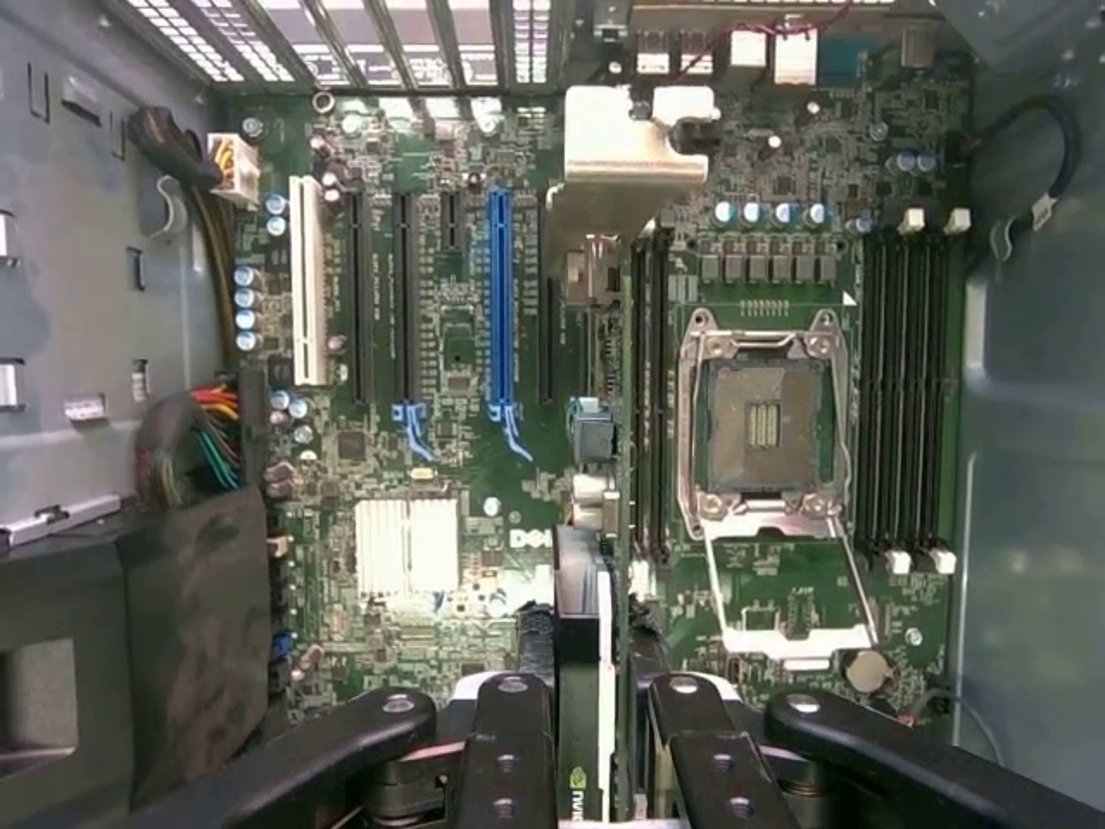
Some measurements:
the depth move for the motherboard @ (416,346) to reach the gpu, relative to the camera, is closer
To bring the CPU socket to the horizontal middle of the image, push it to the left.
To reach the motherboard @ (416,346), the gpu would have to move horizontally in the image, toward the left.
the depth move for the gpu to reach the CPU socket, relative to the camera, is farther
Vertical direction in the photo, the motherboard @ (416,346) to the gpu: down.
The horizontal direction the silver heatsink must move in the image to reach the gpu is right.
